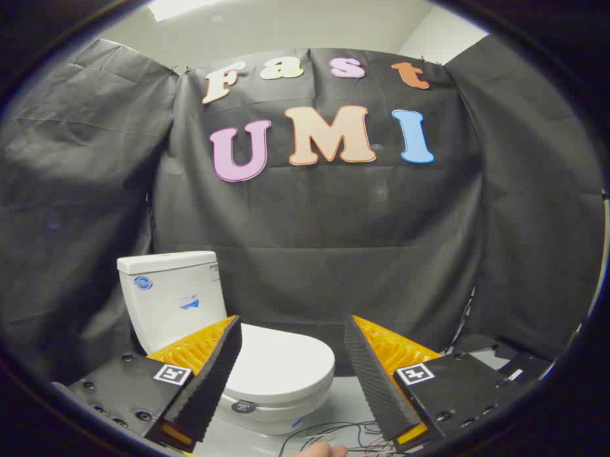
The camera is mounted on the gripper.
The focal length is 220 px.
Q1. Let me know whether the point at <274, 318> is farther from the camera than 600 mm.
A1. Yes.

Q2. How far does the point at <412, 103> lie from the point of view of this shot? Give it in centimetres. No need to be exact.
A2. ~75 cm.

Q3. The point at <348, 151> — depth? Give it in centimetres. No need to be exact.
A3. ~78 cm.

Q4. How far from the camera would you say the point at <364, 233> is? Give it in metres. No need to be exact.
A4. ~0.83 m.

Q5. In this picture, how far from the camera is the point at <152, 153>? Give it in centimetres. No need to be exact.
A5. ~80 cm.

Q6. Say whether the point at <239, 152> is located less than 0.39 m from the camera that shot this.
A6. No.

